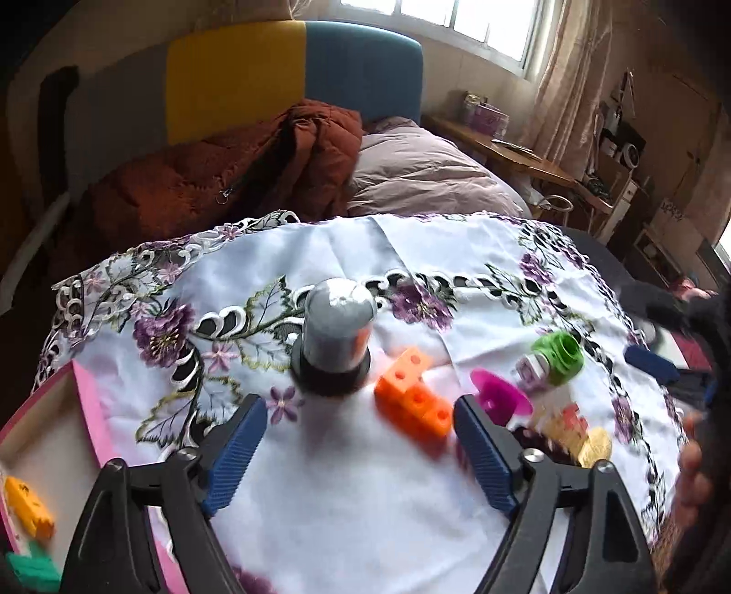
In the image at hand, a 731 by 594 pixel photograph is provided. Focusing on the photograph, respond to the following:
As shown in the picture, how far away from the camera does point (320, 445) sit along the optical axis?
6.44 inches

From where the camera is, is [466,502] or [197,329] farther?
[197,329]

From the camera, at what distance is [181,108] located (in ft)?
1.476

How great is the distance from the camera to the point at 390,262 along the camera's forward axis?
282 millimetres

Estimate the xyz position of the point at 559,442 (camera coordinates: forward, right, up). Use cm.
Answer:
(13.2, 12.6, -7.8)

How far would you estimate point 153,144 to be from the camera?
474 millimetres

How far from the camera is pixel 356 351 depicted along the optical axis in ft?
0.562

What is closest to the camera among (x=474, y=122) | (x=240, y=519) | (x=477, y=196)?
(x=240, y=519)

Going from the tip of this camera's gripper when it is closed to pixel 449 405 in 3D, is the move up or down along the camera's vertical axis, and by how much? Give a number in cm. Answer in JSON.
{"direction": "down", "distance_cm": 2.2}

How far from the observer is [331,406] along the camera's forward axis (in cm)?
18.2

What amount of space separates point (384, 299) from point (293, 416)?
130 mm

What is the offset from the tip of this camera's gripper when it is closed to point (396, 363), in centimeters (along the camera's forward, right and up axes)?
(6.1, 2.6, 0.4)

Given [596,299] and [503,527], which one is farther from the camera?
[596,299]

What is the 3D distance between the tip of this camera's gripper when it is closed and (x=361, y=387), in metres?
0.065

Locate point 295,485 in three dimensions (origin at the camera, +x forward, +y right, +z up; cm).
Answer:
(14.5, -3.8, -9.9)

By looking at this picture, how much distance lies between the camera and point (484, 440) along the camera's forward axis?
81 mm

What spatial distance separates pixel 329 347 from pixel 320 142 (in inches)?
17.21

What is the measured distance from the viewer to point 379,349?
218 mm

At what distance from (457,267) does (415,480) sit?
22.9 centimetres

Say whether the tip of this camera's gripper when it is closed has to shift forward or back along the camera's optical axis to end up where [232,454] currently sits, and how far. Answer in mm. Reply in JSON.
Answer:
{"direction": "back", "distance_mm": 53}

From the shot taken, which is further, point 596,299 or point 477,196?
point 477,196

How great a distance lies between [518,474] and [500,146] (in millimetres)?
1104

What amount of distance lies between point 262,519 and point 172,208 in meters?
0.470

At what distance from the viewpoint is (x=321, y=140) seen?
437mm

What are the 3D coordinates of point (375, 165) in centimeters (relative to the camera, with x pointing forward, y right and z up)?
(48.6, 3.0, 29.6)

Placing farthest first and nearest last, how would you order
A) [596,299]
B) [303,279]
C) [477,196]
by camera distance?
[477,196] → [596,299] → [303,279]

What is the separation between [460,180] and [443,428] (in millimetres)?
478
